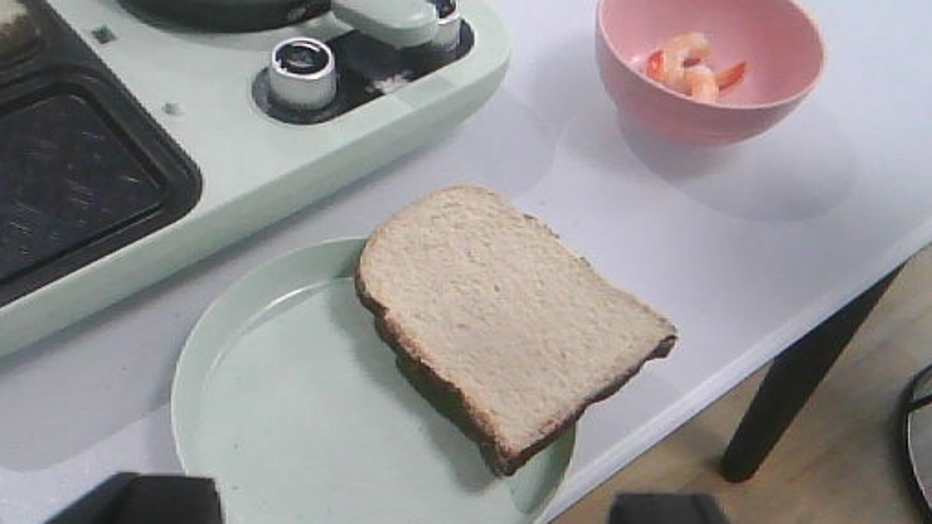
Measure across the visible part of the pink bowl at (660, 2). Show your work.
Physical size ≈ 13.3 cm
Edges: (596, 43), (823, 66)
Apparent size = √((823 - 596)² + (66 - 43)²) = 228 px
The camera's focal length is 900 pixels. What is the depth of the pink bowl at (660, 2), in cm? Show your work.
Distance = focal length × physical size / apparent size = 900 × 13.3 / 228 = 52.5 cm
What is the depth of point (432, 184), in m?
0.521
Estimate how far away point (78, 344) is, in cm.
43.3
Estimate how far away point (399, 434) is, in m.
0.420
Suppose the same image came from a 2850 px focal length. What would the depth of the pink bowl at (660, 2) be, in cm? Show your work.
Distance = focal length × physical size / apparent size = 2850 × 13.3 / 228 = 166.2 cm
